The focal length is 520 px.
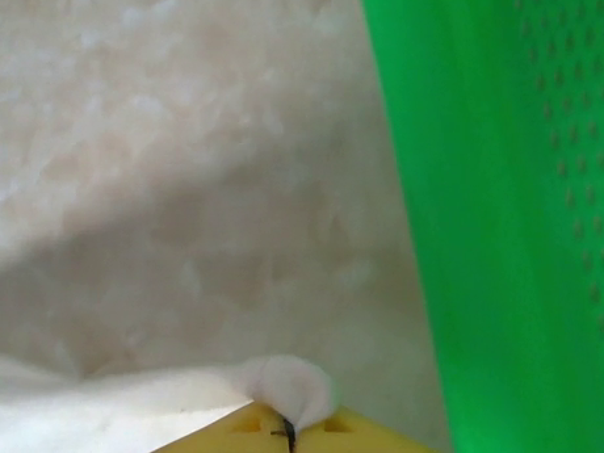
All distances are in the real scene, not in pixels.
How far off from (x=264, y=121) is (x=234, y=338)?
10.1cm

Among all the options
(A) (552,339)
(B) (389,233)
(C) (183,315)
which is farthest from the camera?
(C) (183,315)

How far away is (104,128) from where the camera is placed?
0.895ft

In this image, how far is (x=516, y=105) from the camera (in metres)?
0.204

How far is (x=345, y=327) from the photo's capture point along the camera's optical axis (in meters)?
0.220

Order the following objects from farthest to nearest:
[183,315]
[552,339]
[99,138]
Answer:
[99,138] > [183,315] > [552,339]

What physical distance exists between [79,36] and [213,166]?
11.8 centimetres

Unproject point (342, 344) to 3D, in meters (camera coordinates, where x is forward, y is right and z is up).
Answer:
(0.220, 0.017, -0.050)

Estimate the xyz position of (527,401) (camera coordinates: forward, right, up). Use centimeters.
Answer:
(19.1, 8.3, -6.5)

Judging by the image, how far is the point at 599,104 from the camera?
195 millimetres

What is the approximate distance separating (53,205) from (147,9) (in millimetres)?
117

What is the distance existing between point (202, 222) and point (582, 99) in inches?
6.64

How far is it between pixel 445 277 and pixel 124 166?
0.169 m

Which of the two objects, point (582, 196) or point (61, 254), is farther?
point (61, 254)

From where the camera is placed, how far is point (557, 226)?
0.640 ft

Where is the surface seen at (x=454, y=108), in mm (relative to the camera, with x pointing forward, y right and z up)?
(212, 62, 48)

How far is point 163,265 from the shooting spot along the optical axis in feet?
0.829

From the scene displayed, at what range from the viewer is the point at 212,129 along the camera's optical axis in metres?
0.251

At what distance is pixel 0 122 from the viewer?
299mm

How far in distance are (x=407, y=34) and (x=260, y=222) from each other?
104 mm

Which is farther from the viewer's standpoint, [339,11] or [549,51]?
[339,11]

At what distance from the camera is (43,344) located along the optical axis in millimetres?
272

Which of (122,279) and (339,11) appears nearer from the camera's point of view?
(339,11)
